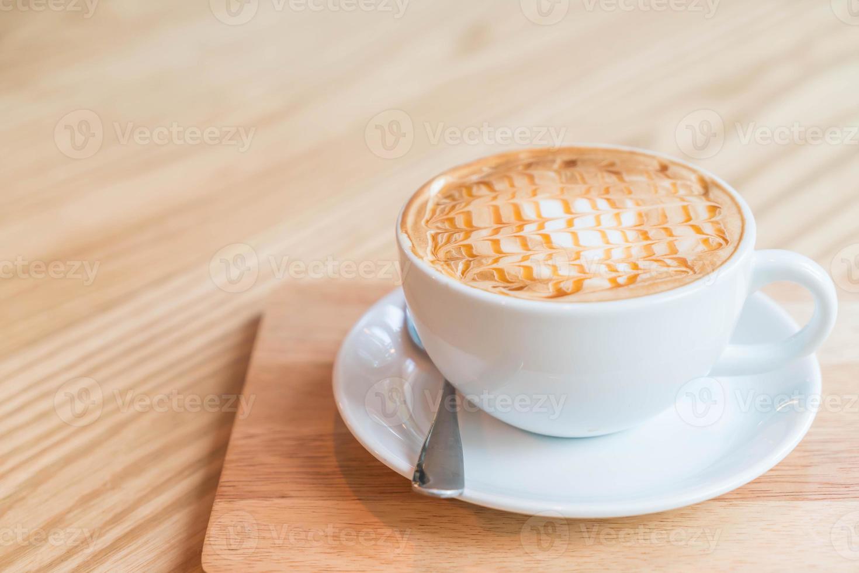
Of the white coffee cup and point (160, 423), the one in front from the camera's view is the white coffee cup.
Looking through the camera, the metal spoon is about 15 inches away.
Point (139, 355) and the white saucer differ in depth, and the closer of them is the white saucer.
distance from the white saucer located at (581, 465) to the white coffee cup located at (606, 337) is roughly 2 inches
